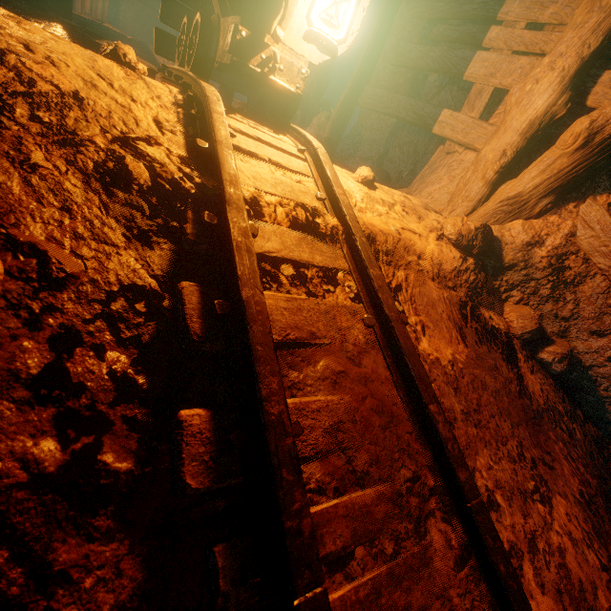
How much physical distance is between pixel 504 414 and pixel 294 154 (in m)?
2.03

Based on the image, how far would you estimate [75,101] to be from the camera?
113cm

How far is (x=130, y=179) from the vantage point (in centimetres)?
110

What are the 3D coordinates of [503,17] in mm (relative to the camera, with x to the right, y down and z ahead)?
(1859, -2701, 2867)

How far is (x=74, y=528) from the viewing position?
65 centimetres

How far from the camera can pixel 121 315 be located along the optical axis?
0.92 metres

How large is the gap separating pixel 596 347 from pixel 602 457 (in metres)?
0.82

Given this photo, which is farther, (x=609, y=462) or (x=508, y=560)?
(x=609, y=462)

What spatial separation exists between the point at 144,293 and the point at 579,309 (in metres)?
3.11

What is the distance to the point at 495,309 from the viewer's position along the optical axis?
99.0 inches

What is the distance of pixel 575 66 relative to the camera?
2.23 meters

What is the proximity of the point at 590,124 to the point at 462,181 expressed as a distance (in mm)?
917

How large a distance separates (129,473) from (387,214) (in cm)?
220

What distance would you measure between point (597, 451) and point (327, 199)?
270cm

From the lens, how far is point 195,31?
210cm

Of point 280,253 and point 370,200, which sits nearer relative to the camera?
point 280,253

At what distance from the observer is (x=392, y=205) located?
8.02ft

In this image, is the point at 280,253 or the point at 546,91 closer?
the point at 280,253

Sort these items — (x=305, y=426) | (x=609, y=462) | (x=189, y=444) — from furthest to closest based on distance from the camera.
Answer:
(x=609, y=462) > (x=305, y=426) > (x=189, y=444)

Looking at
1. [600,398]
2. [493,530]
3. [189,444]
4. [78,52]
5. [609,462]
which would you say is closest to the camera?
[189,444]

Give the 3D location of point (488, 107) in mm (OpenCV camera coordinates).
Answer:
(1953, -2116, 3264)

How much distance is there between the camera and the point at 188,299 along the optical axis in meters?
0.99

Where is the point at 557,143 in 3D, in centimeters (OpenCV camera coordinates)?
(183, -118, 222)
